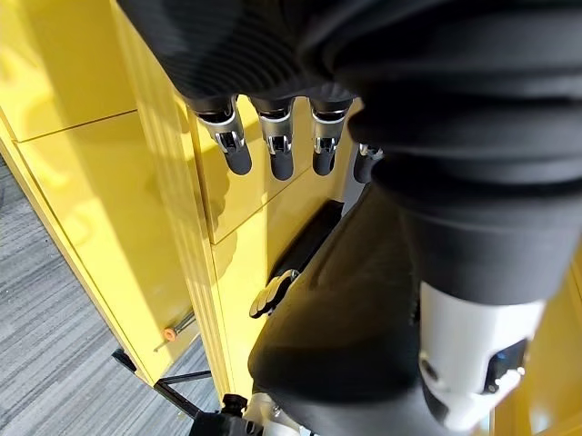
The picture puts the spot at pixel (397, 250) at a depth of 14.7 cm.
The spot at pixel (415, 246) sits 6.7 cm from the camera.
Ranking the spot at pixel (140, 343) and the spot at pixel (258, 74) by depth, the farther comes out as the spot at pixel (140, 343).
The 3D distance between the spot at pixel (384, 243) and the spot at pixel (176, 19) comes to 12.9 cm.
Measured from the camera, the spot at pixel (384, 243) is 15.5 cm away.
